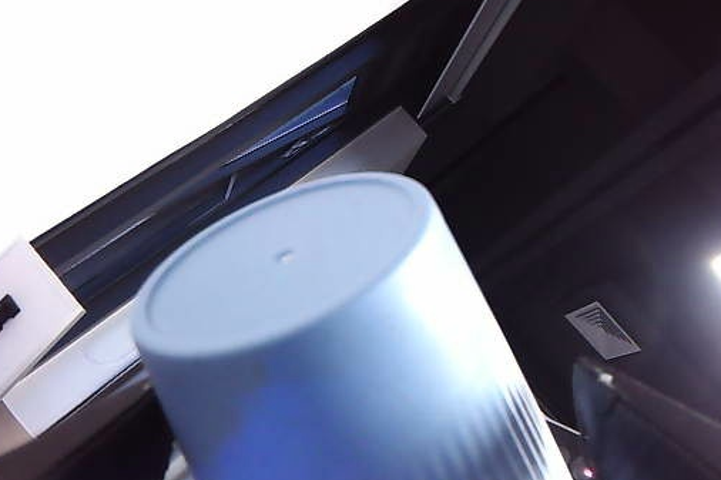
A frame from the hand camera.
The ribbed blue cup near (341,395) sits 4.1 centimetres from the gripper's fingertips.
